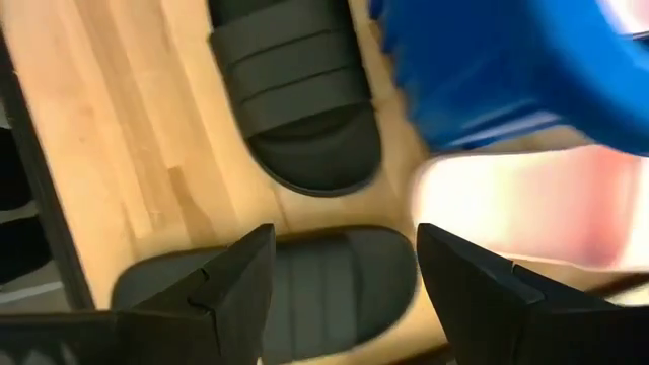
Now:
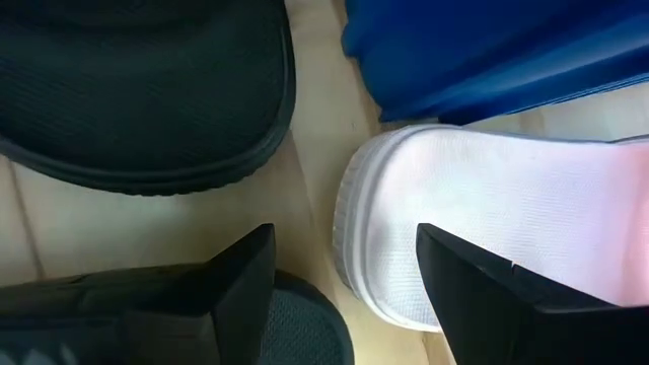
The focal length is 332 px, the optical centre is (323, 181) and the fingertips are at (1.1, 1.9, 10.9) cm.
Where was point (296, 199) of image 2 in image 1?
[387, 193]
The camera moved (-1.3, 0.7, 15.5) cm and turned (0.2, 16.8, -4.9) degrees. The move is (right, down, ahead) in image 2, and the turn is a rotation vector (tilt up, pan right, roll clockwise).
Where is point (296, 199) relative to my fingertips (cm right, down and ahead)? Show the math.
Same point in image 1: (387, 193)
Lens distortion: small
Without the rotation = (387, 193) rotated by (-0.2, -16.8, 4.9) degrees = (288, 195)
Shift in x = 288 - 296 = -8 px, too small to triangulate
Estimated depth: about 13.5 cm
Right of the camera = (x - centre x) * depth / focal length = (296 - 323) * 13.5 / 332 = -1.1 cm
Down from the camera = (y - centre y) * depth / focal length = (199 - 181) * 13.5 / 332 = 0.7 cm
Offset = (right, down, depth) - fingertips = (-1.1, 0.7, 13.5) - (1.1, 1.9, 10.9) = (-2.2, -1.2, 2.6) cm
If I closed now, would that point be between the fingertips? no
